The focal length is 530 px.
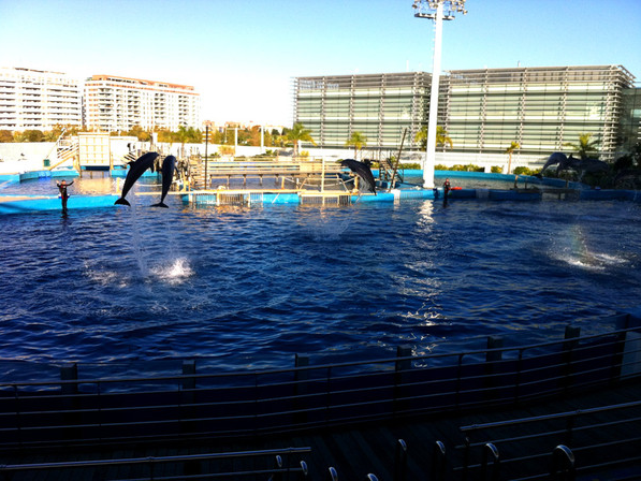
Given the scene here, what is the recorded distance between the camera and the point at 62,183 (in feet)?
114

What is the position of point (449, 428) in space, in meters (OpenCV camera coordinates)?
(1.79, 2.62, 7.43)

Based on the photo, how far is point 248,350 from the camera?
13.3 m

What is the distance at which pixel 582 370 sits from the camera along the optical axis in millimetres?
9356

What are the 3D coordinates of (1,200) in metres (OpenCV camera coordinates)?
(-20.94, -2.64, 35.10)

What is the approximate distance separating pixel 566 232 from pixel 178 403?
28.0 meters

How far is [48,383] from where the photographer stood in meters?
6.79

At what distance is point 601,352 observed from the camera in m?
9.54

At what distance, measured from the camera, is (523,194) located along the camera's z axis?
46.0 metres

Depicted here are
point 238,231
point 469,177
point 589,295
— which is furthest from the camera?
point 469,177

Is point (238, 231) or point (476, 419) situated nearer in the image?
point (476, 419)

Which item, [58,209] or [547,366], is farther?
[58,209]

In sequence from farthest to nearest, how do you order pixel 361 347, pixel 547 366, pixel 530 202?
1. pixel 530 202
2. pixel 361 347
3. pixel 547 366

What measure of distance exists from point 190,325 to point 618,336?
1040 cm

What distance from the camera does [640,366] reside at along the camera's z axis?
9169 millimetres

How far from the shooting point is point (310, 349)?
44.3 feet

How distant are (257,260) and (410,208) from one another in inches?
781

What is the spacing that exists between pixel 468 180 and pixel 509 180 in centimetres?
475

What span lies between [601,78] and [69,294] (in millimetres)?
82048

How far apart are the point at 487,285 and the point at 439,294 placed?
241 centimetres

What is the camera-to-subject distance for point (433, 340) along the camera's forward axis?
45.8 ft

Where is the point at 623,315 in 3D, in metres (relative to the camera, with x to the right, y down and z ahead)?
(5.47, 1.35, 9.66)

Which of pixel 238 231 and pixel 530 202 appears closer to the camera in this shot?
pixel 238 231
